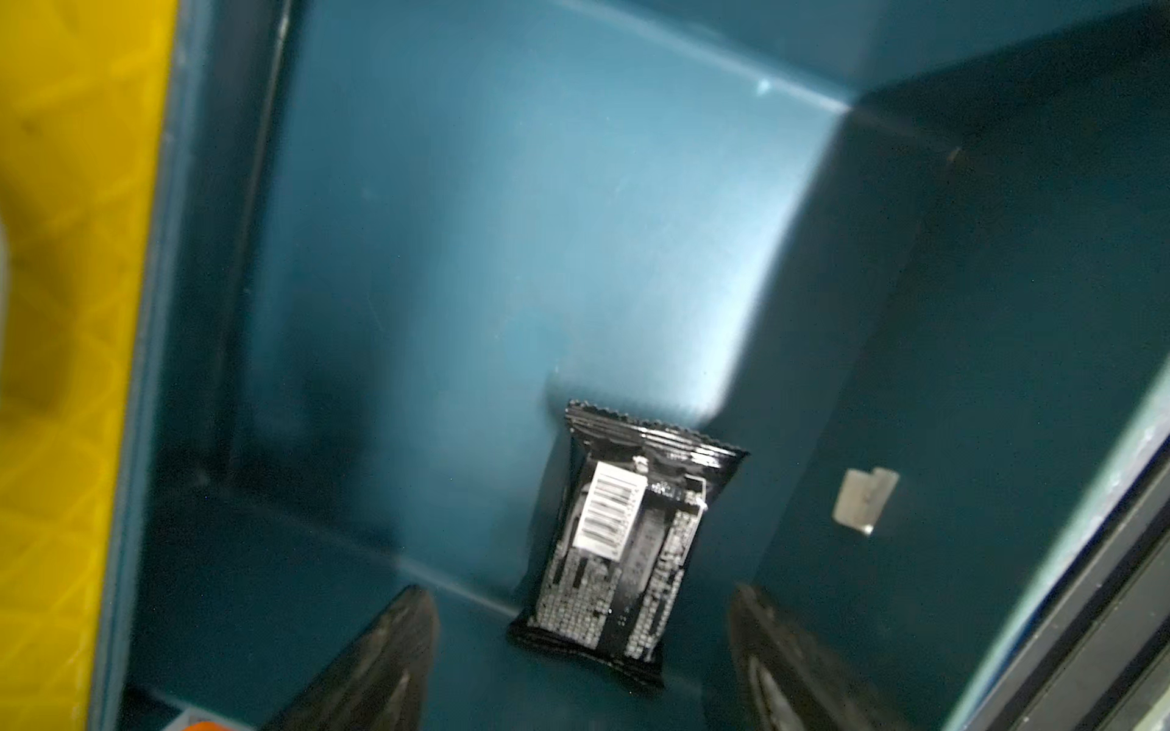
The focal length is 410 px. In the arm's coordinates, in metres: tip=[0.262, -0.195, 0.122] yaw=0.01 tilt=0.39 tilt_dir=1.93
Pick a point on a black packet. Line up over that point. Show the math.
Black packet: pixel (655, 470)
Where the gripper would land: (595, 533)
Error right in the image: about 0.018 m
Error up in the image: about 0.019 m
Image right, in the arm's axes = (cos(yaw), sin(yaw)) = (cos(0.01), sin(0.01)) = (1.000, 0.010)
Image up, in the arm's axes = (-sin(yaw), cos(yaw)) = (-0.010, 1.000)
Move = error right * image right + error up * image up = 0.018 * (1.000, 0.010) + 0.019 * (-0.010, 1.000) = (0.018, 0.019) m
Goal = tip + move = (0.262, -0.195) + (0.018, 0.019) = (0.280, -0.176) m
Distance to move = sqrt(0.018^2 + 0.019^2) = 0.026 m
Already lined up (within 0.02 m)? 0.026 >= 0.02, so no
